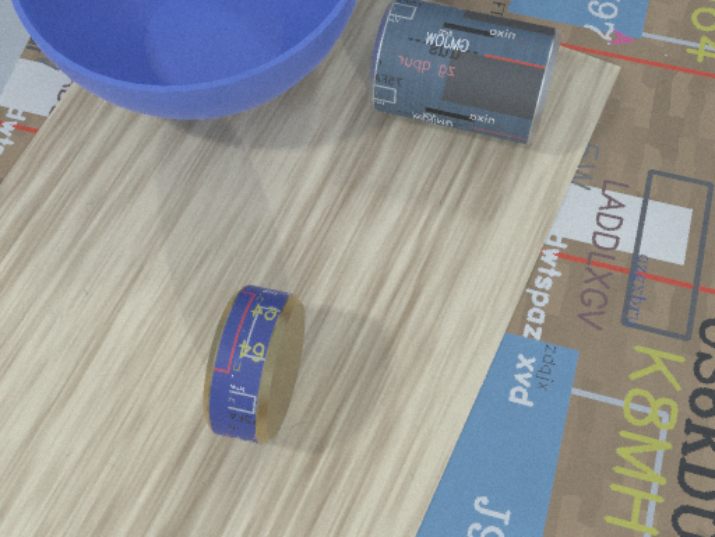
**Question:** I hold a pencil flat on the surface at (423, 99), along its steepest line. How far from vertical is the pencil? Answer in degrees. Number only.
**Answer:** 16

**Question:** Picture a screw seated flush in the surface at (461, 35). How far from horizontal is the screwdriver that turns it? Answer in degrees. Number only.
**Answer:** 88

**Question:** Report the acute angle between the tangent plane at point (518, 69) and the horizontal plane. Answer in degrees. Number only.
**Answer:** 24

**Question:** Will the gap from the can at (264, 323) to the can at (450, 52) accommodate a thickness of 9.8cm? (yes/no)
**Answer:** Yes.

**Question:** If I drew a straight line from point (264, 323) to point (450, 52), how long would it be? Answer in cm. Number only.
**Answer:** 20.6

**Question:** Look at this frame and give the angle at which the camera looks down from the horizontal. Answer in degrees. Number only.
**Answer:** 66

